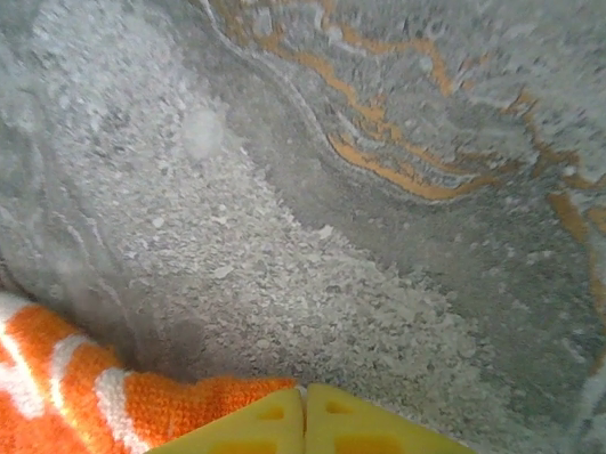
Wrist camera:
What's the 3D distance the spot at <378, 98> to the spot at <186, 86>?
1.9 inches
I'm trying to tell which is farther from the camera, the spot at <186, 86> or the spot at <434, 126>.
The spot at <186, 86>
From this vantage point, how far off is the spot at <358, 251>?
3.8 inches
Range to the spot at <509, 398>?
3.5 inches
